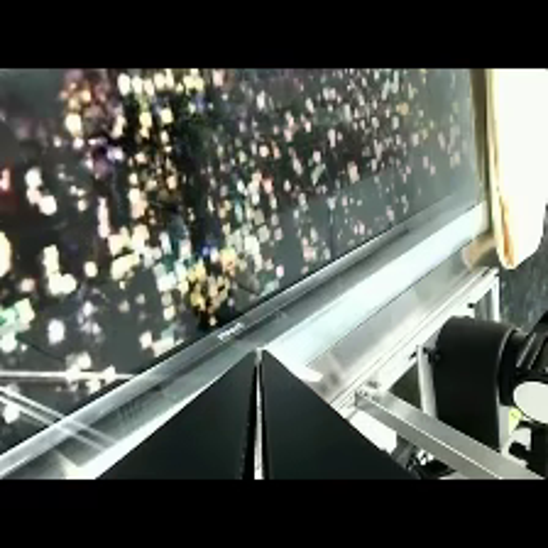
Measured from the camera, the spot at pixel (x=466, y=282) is 29.7 inches away.
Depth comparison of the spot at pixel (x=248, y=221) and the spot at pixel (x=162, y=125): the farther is the spot at pixel (x=248, y=221).
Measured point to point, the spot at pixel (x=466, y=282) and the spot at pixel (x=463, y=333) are 4.8 inches apart.
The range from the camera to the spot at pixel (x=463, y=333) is 25.8 inches.
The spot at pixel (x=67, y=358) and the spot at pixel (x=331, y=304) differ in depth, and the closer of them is the spot at pixel (x=67, y=358).
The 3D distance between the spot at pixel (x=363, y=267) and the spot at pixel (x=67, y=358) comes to 12.5 inches.
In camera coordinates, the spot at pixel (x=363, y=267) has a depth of 22.2 inches.
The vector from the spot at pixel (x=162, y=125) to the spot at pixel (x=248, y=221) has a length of 4.0 inches.
